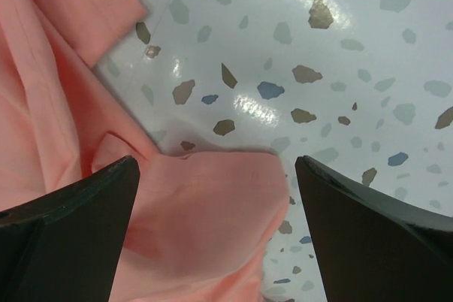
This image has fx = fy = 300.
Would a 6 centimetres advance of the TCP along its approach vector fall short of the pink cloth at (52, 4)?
Yes

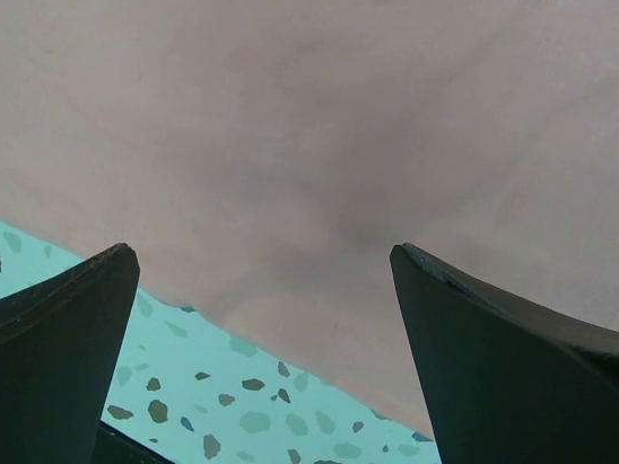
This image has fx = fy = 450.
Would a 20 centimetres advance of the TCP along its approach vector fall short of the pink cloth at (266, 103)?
No

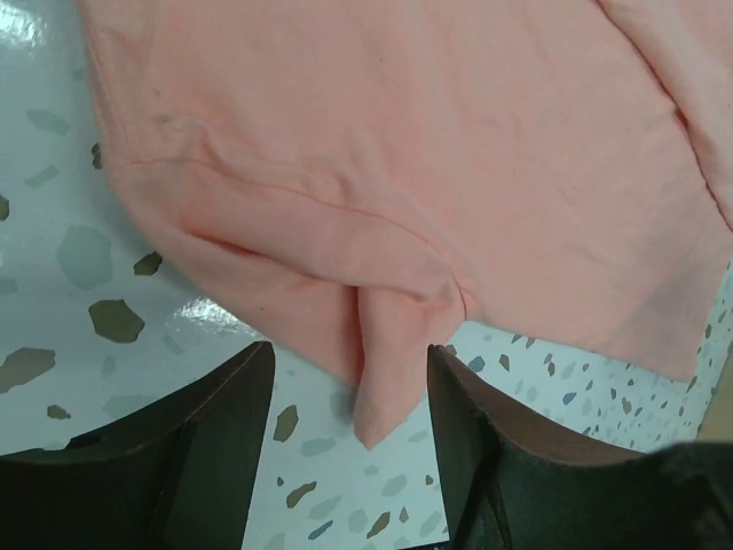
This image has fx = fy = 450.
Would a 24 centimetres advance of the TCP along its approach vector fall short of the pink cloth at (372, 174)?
No

